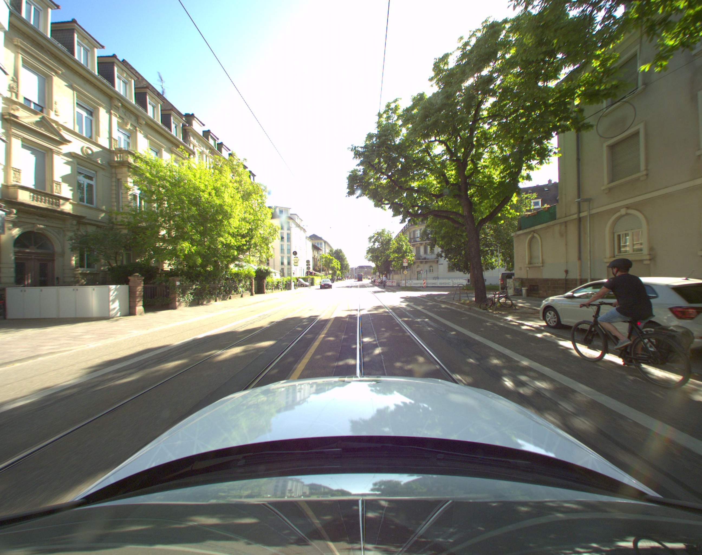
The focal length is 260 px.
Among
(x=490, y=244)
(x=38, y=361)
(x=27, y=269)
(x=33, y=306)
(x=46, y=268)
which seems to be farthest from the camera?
(x=490, y=244)

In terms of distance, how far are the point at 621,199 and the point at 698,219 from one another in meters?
2.66

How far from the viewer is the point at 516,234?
1723 centimetres

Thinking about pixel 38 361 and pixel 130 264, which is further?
pixel 130 264

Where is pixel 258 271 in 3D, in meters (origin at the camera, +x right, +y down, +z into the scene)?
(-9.87, -0.47, 26.52)

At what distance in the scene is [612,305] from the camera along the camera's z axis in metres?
4.24

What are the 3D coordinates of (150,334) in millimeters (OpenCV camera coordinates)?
(-6157, 1731, 7861)

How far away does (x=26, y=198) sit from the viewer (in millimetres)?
12059

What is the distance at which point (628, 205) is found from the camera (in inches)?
398

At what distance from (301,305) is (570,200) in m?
15.0

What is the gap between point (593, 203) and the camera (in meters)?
11.6

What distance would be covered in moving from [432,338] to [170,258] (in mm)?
13262

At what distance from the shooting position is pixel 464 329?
7514mm

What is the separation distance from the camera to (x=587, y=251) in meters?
11.9

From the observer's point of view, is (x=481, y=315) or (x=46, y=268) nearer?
(x=481, y=315)

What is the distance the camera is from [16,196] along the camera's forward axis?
1188cm

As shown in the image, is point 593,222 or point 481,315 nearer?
point 481,315

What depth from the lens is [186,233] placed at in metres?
16.1

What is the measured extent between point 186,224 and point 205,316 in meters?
5.47

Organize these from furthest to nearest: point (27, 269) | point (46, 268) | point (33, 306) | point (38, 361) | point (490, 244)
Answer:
point (490, 244) → point (46, 268) → point (27, 269) → point (33, 306) → point (38, 361)

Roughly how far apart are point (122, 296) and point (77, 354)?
626 cm

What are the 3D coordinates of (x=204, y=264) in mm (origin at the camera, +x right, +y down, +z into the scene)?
(-9853, -751, 17027)

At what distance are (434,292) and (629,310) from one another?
22645 mm
